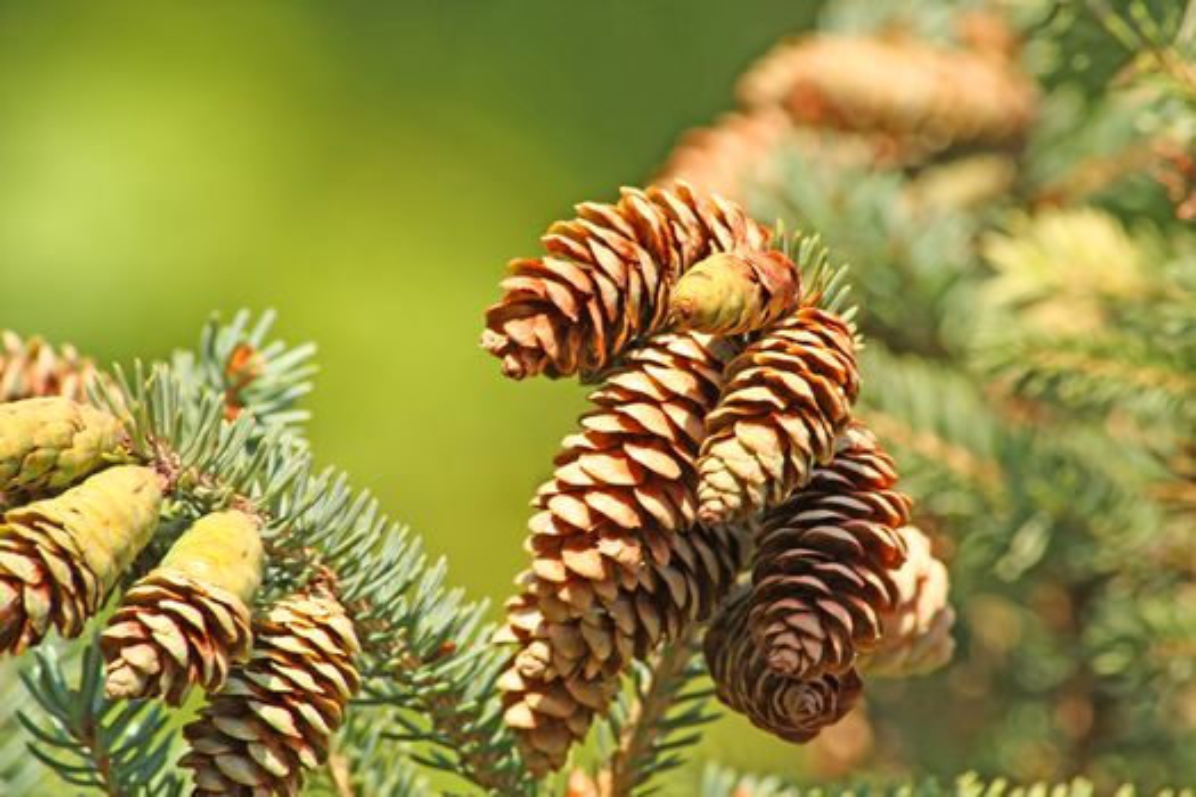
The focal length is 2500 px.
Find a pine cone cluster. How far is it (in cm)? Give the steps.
Location: (698, 486)
Edges: (698, 194), (721, 691)
Span in pixels = √((721 - 698)² + (691 - 194)²) = 498 px
Real span ≈ 9.6 cm
Distance = focal length · real span / span in pixels = 2500 · 9.6 / 498 = 48.2 cm
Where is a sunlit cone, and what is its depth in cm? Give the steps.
Location: (616, 545)
Edges: (538, 763), (693, 335)
Span in pixels = √((693 - 538)² + (763 - 335)²) = 455 px
Real span ≈ 8.8 cm
Distance = focal length · real span / span in pixels = 2500 · 8.8 / 455 = 48.4 cm
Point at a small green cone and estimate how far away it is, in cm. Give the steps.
Location: (187, 613)
Edges: (128, 697), (254, 518)
Span in pixels = √((254 - 128)² + (697 - 518)²) = 219 px
Real span ≈ 4.0 cm
Distance = focal length · real span / span in pixels = 2500 · 4.0 / 219 = 45.7 cm
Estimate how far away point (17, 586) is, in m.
0.449
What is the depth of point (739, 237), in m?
0.496
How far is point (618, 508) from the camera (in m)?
0.475
